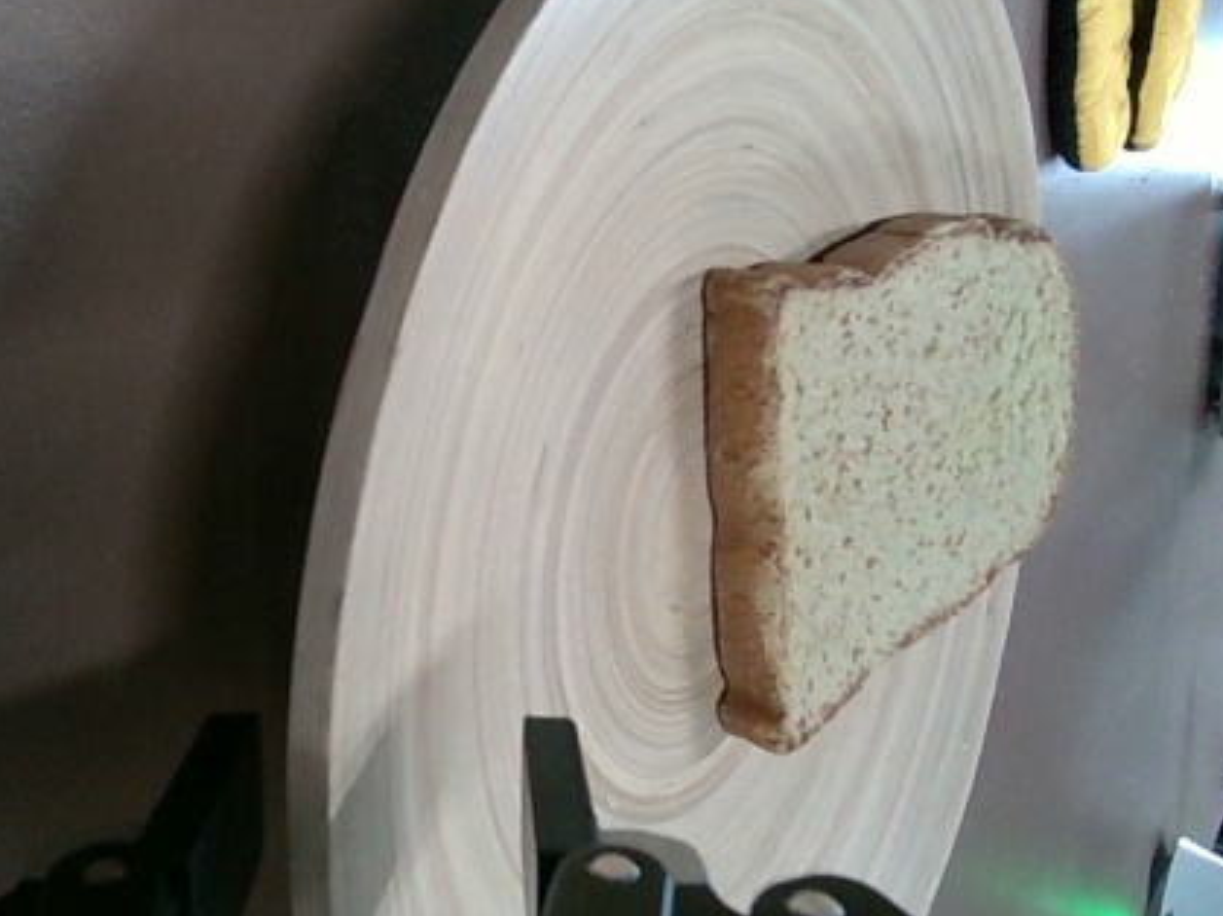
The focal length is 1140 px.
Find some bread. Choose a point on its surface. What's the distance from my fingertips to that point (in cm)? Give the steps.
Where the fingertips would meet: at (387, 822), depth ≈ 16.4 cm
Bread: at (888, 374), depth ≈ 27.8 cm
Ahead = object depth - fingertip depth = 27.8 - 16.4 = 11.4 cm
Right of the fingertips ≈ 11.6 cm
Down from the fingertips ≈ -6.7 cm
Distance = √(ahead² + right² + down²) = √(11.4² + 11.6² + (-6.7)²) = 17.6 cm
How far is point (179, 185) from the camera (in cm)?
16.1
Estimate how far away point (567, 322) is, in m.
0.207
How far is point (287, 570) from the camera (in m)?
0.185
